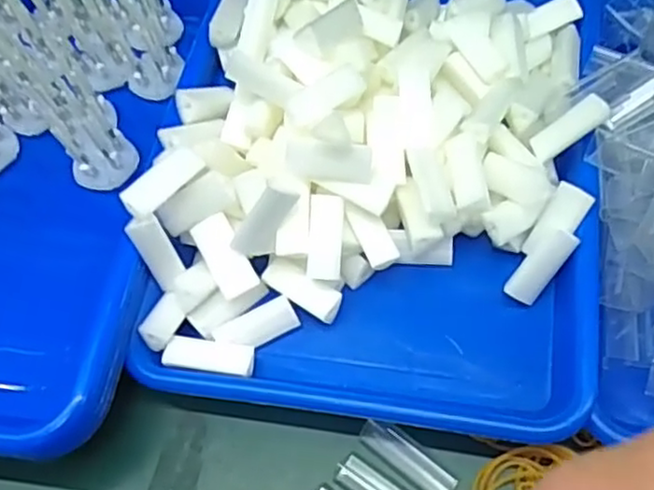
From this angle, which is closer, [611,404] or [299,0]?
[611,404]

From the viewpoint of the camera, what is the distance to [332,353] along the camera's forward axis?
14.50 inches

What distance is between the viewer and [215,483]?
0.350 m

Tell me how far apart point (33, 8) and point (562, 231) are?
14.72 inches

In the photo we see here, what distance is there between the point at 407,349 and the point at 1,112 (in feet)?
0.983

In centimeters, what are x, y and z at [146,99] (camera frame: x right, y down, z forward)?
(-12.0, -9.7, 46.0)

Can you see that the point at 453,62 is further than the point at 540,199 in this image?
Yes

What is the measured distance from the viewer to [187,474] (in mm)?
354

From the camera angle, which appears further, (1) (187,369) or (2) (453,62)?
(2) (453,62)

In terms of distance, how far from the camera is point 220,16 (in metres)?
0.438

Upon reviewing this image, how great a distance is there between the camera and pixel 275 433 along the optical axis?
14.07 inches

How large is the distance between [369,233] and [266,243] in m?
0.056

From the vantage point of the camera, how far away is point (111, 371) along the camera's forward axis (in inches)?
13.69

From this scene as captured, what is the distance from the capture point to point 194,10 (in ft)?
1.573

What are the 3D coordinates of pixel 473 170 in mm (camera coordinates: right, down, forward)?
(82, -42, 371)

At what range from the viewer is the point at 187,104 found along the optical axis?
0.405 m

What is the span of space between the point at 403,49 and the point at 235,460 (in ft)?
0.849

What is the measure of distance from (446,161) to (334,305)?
0.104m

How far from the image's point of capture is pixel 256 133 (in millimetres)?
391

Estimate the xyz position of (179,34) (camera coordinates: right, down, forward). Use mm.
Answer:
(-102, -147, 479)

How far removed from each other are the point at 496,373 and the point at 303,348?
10.6cm
